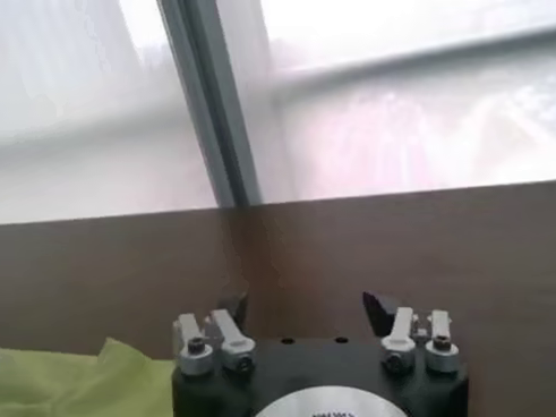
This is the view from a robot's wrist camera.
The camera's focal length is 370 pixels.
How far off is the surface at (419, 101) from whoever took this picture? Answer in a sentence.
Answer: Measured from the camera, the surface at (419, 101) is 62.5 cm away.
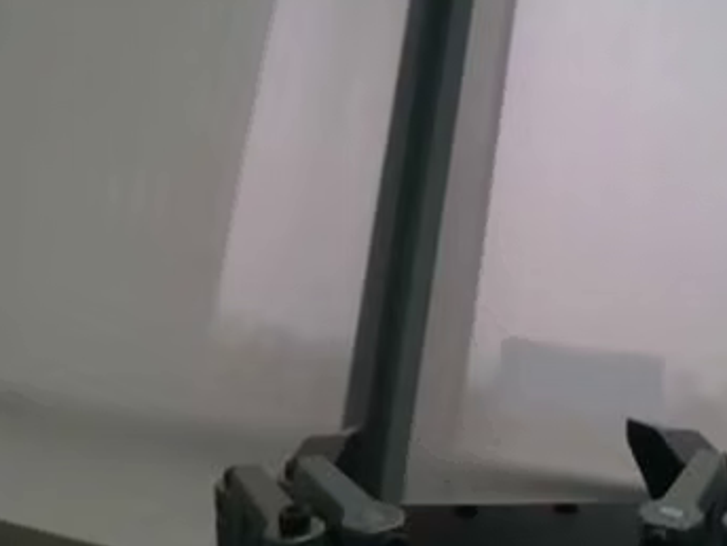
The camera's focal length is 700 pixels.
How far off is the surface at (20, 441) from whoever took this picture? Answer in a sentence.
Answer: Measured from the camera, the surface at (20, 441) is 112.6 cm away.
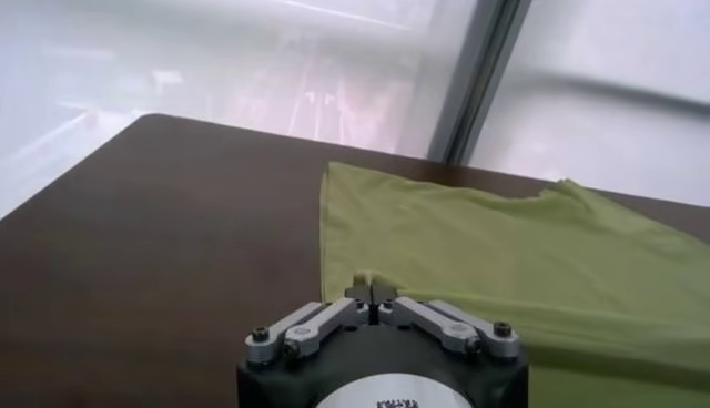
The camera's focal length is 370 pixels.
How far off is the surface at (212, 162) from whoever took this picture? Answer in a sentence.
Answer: Measured from the camera, the surface at (212, 162) is 52.1 cm away.
